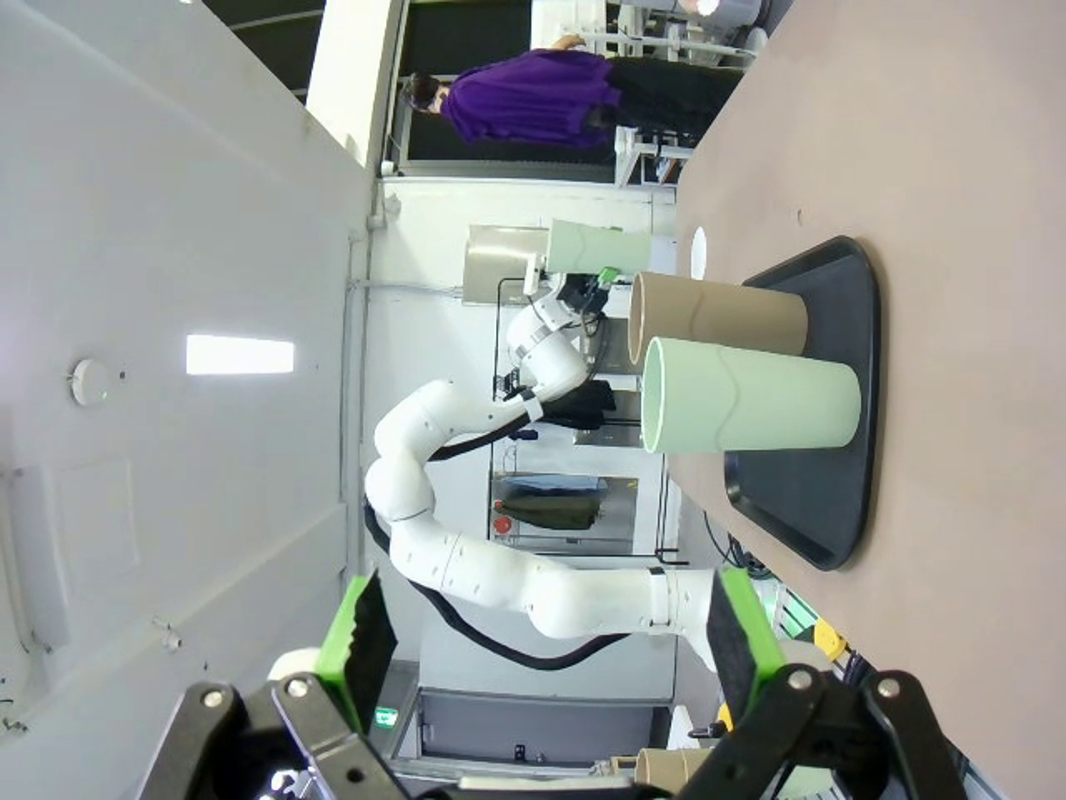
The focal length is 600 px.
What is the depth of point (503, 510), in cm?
404.1
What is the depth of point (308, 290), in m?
3.56
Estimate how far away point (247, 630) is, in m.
2.76
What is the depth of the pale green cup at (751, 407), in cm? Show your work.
Actual span ≈ 7.1 cm
Endpoints: (751, 350), (751, 449)
Span in pixels = 449 − 350 = 99 px
Distance = focal length × actual span / span in pixels = 600 × 7.1 / 99 = 43.0 cm
